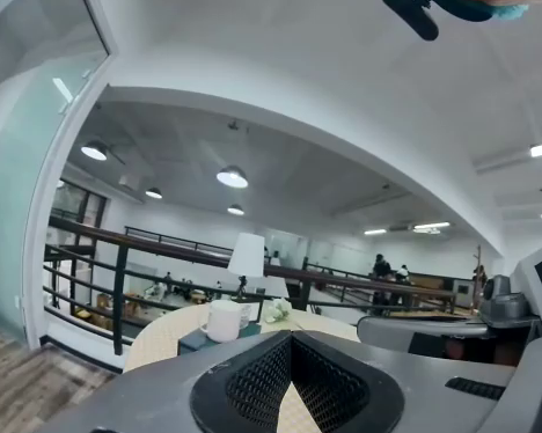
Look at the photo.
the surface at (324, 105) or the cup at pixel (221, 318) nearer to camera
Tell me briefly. The cup at pixel (221, 318).
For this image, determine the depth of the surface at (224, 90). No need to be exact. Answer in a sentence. That's 1.3 meters.
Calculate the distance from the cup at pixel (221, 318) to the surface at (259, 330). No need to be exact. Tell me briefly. 0.2 meters
